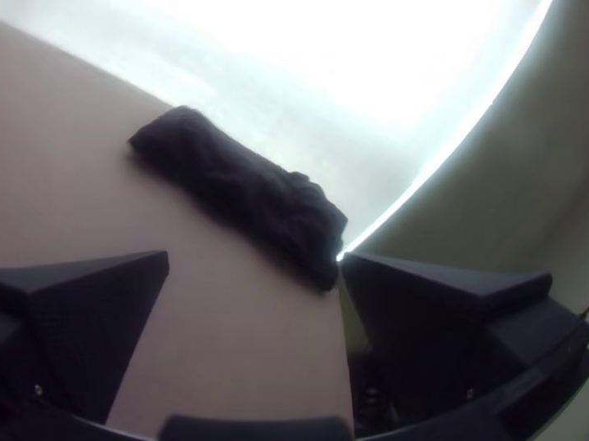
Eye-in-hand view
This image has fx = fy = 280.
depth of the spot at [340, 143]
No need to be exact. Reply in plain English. Maybe 27 inches.
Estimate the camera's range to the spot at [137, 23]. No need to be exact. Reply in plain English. I'd estimate 17 inches.
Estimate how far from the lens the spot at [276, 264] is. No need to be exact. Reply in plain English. I'd say 14 inches.
